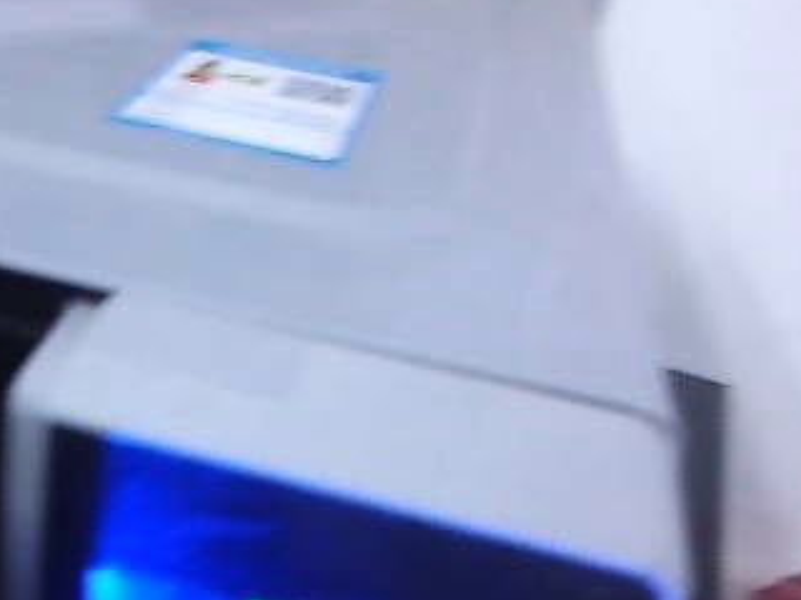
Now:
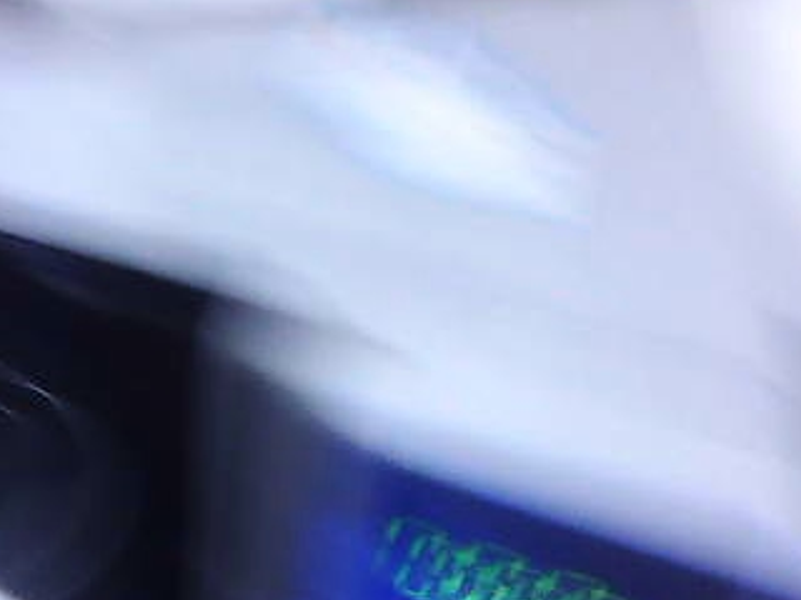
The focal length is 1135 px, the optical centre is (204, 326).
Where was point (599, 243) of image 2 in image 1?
[376, 223]
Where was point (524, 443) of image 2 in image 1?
[266, 435]
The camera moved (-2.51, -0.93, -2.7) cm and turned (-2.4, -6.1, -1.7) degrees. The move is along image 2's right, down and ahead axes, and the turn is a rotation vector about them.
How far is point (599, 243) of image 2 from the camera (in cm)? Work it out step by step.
Same point in image 1: (376, 223)
Lens distortion: small
Corrected for the turn = (376, 223) rotated by (2.4, 6.1, 1.7) degrees = (507, 179)
Shift in x = 507 − 599 = -92 px
Pixels from centre = 507 − 204 = 303 px
Depth = (focal length × move right − pixels from centre × move ahead) / shift = (1135 × (-2.51) − 303 × (-2.7)) / (-92) = (-2848.85 − (-818.1)) / (-92) = -2030.75 / (-92) = 22.1 cm
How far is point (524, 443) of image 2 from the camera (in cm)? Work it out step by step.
Same point in image 1: (266, 435)
Lens distortion: small
Corrected for the turn = (266, 435) rotated by (2.4, 6.1, 1.7) degrees = (385, 392)
Shift in x = 385 − 524 = -139 px
Pixels from centre = 385 − 204 = 181 px
Depth = (focal length × move right − pixels from centre × move ahead) / shift = (1135 × (-2.51) − 181 × (-2.7)) / (-139) = (-2848.85 − (-488.7)) / (-139) = -2360.15 / (-139) = 17.0 cm
